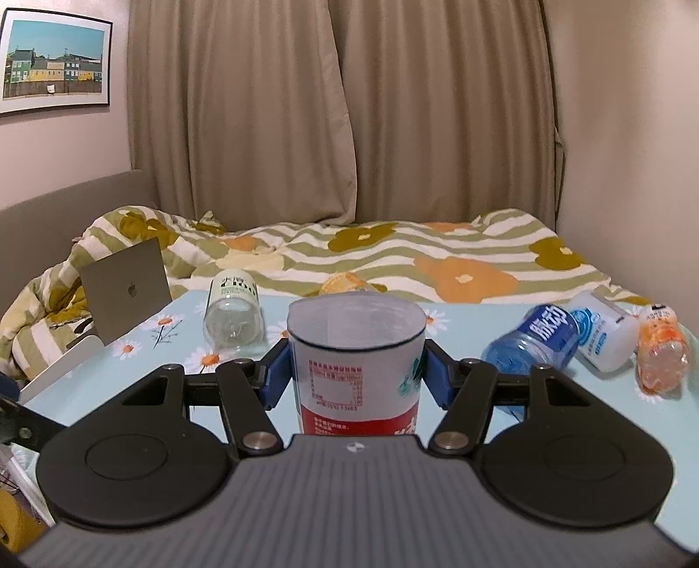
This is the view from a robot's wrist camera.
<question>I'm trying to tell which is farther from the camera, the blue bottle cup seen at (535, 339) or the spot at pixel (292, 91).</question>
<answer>The spot at pixel (292, 91) is deeper.</answer>
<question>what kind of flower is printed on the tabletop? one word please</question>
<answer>daisies</answer>
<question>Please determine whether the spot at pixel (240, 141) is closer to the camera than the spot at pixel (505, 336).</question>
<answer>no</answer>
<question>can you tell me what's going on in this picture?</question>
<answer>a black gripper is holding a white container with red printing over a pale blue table, with a few bottles, a laptop and a bed with curtains behind it.</answer>
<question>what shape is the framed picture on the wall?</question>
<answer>roughly rectangular</answer>
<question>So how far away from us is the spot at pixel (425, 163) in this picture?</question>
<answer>Maybe 138.9 centimetres.</answer>
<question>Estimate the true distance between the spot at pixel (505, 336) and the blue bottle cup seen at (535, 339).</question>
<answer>Estimated: 2.7 centimetres.</answer>
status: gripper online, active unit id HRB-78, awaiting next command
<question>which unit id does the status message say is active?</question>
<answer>the active unit id is HRB-78.</answer>
